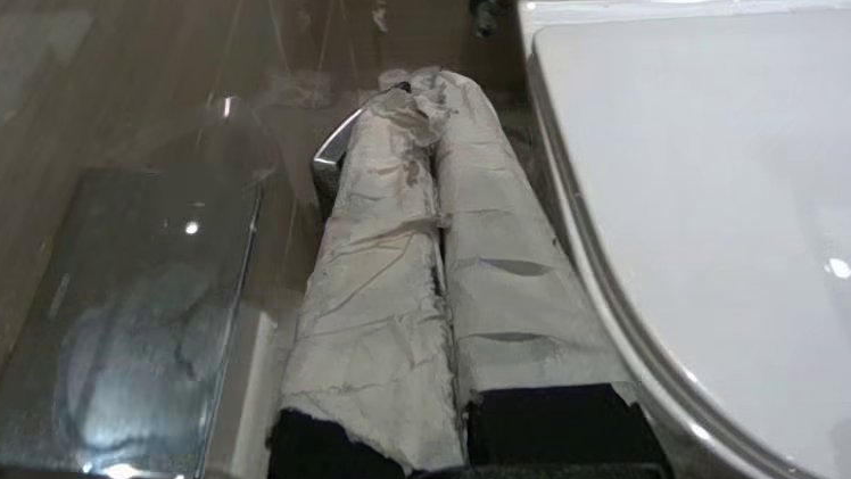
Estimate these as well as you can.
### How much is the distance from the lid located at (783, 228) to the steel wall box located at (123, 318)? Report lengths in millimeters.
Taking depth into account, the lid located at (783, 228) and the steel wall box located at (123, 318) are 541 mm apart.

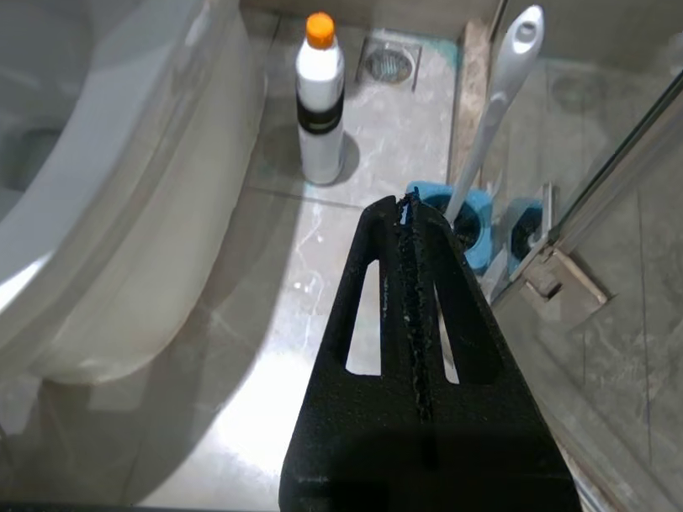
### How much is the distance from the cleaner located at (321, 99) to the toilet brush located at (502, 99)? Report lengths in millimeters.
Taking depth into account, the cleaner located at (321, 99) and the toilet brush located at (502, 99) are 280 mm apart.

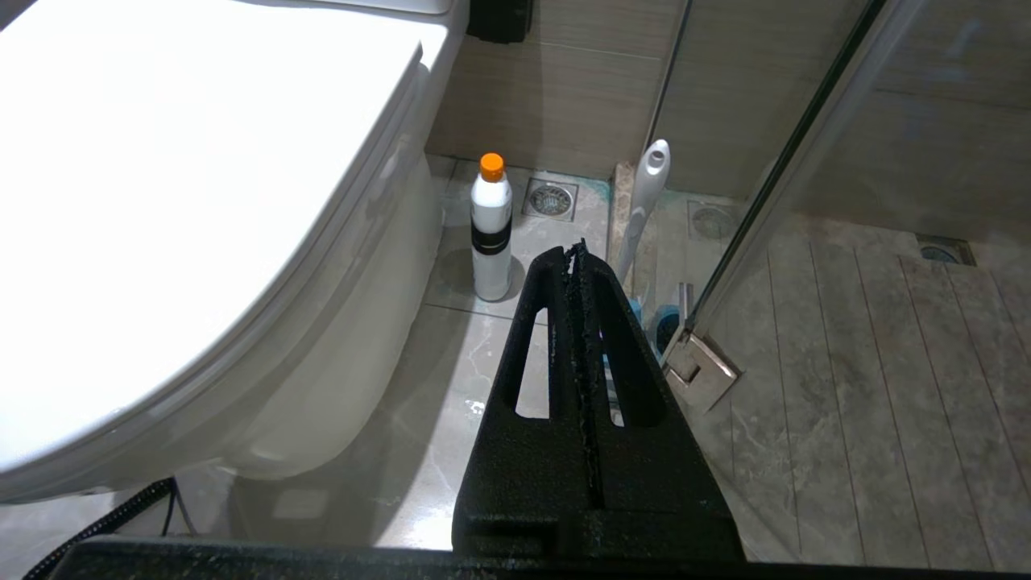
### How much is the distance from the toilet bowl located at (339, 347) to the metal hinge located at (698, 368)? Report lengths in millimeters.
Taking depth into account, the toilet bowl located at (339, 347) and the metal hinge located at (698, 368) are 431 mm apart.

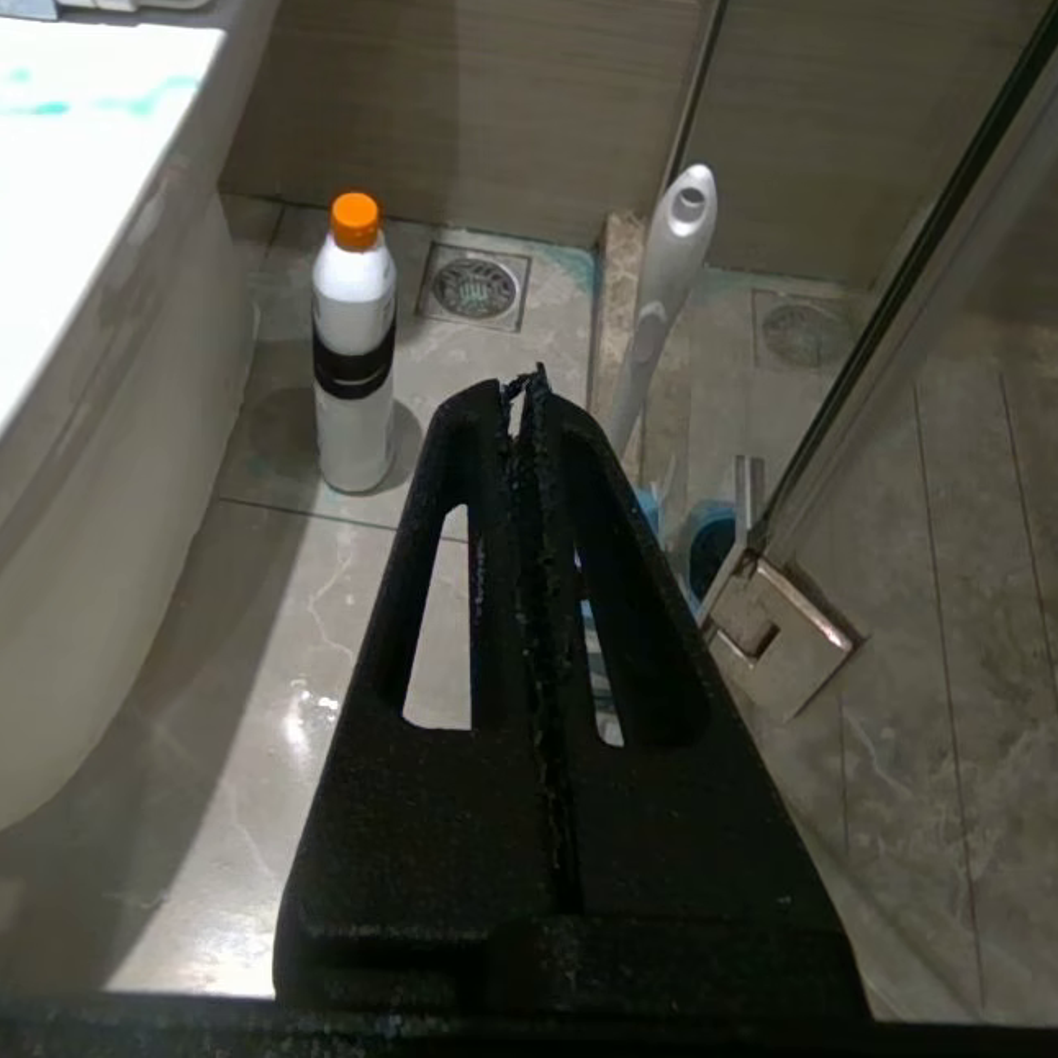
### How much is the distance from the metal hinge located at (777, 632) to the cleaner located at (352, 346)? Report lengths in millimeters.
Taking depth into account, the metal hinge located at (777, 632) and the cleaner located at (352, 346) are 360 mm apart.

